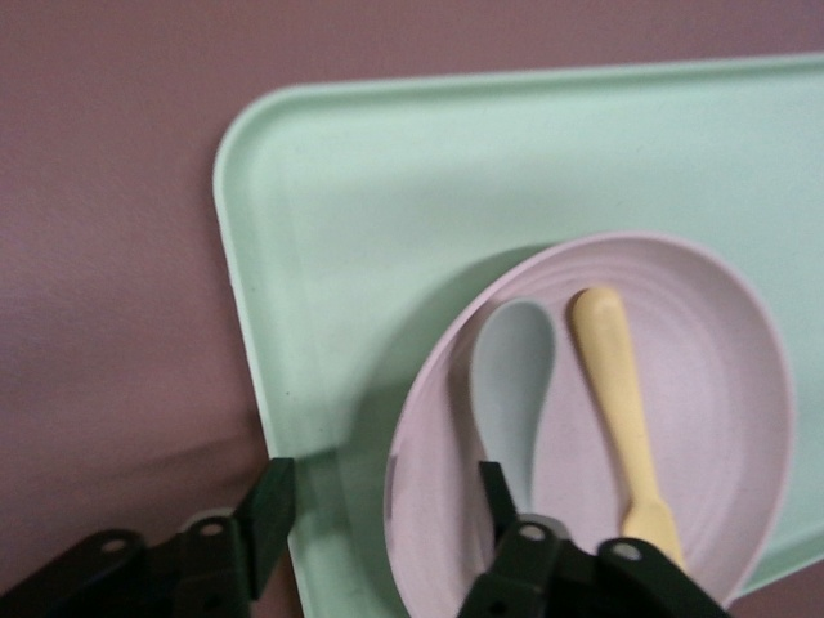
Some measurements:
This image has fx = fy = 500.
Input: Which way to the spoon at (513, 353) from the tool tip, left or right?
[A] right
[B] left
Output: [A]
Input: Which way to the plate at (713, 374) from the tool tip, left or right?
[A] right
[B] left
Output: [A]
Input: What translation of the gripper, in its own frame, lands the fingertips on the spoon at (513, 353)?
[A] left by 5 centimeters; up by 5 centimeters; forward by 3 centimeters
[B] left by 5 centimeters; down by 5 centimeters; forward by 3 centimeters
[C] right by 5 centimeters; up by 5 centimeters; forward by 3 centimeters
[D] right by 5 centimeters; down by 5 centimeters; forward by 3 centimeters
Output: [C]
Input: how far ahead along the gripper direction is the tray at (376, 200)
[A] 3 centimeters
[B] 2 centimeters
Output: [A]
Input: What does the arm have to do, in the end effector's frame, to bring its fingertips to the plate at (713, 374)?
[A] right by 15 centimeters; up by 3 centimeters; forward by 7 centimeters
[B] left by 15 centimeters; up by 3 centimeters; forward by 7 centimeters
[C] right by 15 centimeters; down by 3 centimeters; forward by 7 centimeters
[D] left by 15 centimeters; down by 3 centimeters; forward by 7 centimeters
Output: [A]
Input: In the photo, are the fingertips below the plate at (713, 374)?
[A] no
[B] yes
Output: [B]
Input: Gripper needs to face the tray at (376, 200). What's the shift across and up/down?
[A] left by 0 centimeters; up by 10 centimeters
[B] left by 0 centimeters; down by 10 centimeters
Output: [A]
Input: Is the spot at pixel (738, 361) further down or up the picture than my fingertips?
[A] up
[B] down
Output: [A]
